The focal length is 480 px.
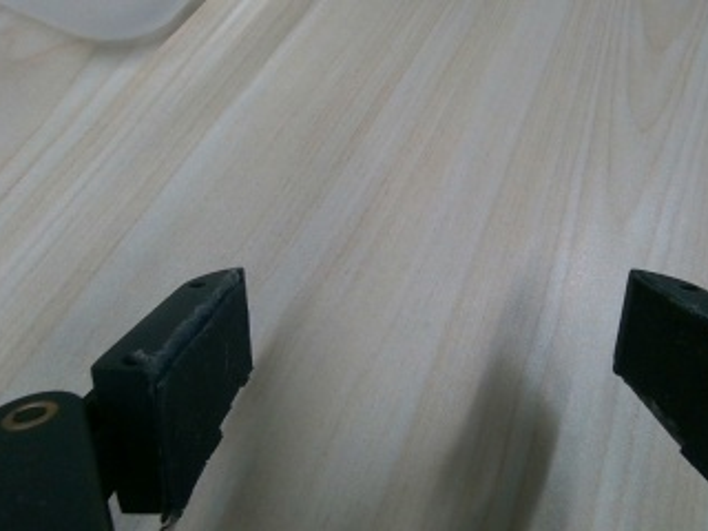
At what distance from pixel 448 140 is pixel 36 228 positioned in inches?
4.45

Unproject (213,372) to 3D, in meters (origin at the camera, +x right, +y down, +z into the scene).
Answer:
(-0.021, 0.016, 0.075)

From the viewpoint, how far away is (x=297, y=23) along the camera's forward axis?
161 mm

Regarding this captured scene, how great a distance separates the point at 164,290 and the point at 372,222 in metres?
0.055

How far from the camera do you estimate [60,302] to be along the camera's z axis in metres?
0.117

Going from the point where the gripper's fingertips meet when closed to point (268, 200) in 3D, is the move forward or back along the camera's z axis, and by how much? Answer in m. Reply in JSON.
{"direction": "forward", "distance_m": 0.020}

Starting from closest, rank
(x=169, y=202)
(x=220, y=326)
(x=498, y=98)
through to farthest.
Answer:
1. (x=220, y=326)
2. (x=169, y=202)
3. (x=498, y=98)

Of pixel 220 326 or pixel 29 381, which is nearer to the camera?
pixel 220 326

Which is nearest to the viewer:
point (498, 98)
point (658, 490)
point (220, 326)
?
point (220, 326)

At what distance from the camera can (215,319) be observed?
7.6 centimetres

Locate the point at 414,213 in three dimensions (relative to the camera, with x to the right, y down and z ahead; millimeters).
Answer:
(17, -15, 134)

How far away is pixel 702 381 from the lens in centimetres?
7.1

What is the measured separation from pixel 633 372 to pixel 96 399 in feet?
0.292

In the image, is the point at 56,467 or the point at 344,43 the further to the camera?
the point at 344,43

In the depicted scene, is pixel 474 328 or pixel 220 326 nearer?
pixel 220 326

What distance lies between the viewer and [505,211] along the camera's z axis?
136 millimetres

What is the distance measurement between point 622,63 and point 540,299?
0.341 feet

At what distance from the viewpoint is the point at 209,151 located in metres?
0.138

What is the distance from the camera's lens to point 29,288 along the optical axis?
11.8 centimetres

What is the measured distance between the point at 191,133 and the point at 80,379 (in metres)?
0.070

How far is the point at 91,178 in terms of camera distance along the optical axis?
13.2 centimetres

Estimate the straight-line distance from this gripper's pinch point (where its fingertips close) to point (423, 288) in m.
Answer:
0.012

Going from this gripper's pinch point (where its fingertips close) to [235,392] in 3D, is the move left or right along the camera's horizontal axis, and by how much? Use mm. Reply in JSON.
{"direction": "left", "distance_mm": 39}

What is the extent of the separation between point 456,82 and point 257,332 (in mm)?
102

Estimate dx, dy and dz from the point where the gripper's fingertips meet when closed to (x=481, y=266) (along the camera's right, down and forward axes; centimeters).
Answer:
(1.6, -0.7, 1.6)

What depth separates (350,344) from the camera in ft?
0.385

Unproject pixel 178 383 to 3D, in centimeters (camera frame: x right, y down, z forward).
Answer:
(-2.3, 1.6, 6.5)
